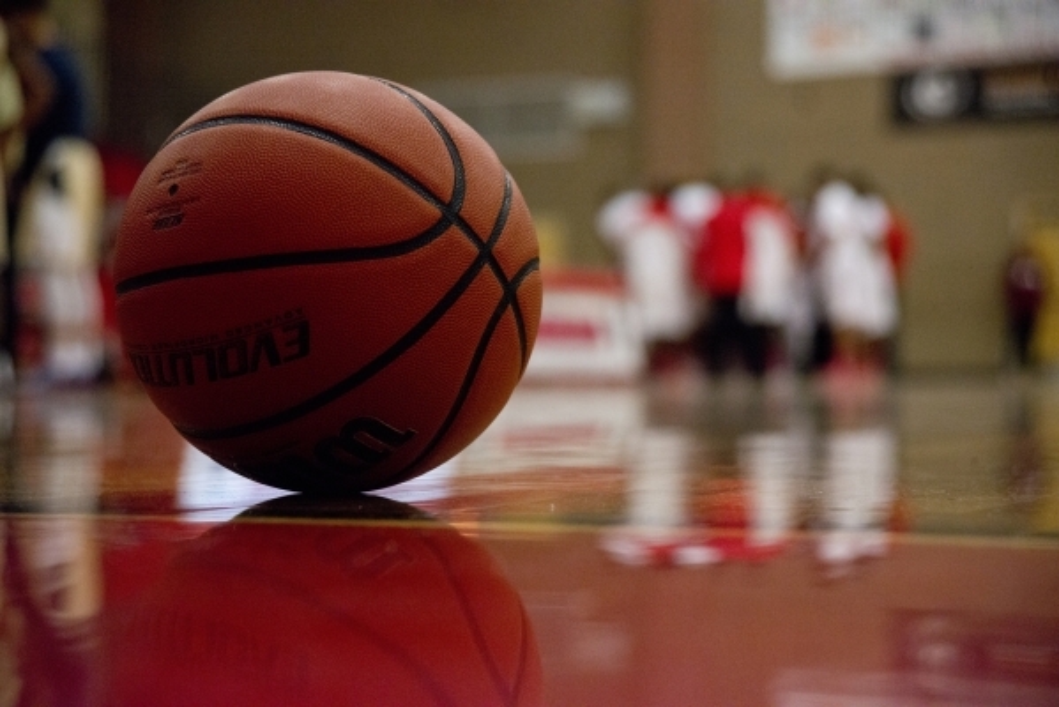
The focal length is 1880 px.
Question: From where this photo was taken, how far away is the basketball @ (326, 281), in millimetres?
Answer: 1046 mm.

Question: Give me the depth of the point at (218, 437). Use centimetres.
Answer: 107.1 cm.

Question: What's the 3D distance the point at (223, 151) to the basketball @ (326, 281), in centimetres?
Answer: 9.6 cm.

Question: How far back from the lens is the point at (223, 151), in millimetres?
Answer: 1060 mm.

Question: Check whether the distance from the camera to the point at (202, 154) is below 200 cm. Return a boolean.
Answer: True

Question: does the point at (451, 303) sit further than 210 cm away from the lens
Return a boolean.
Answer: False

